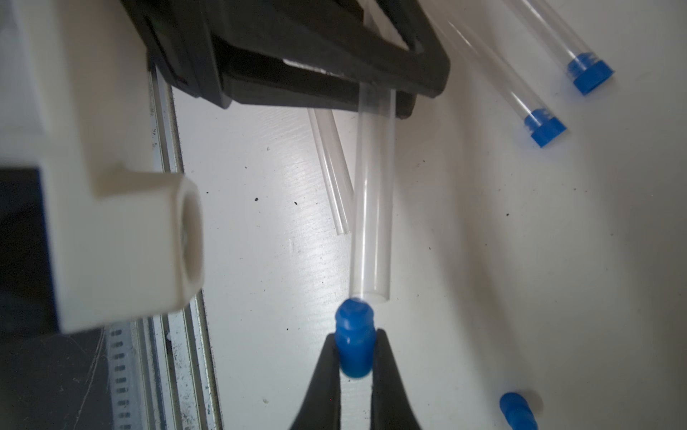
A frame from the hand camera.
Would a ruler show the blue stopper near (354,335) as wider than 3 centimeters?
no
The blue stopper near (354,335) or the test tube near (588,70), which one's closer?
Pretty sure it's the blue stopper.
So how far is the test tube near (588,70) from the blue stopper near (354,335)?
They're about 7.7 inches apart.
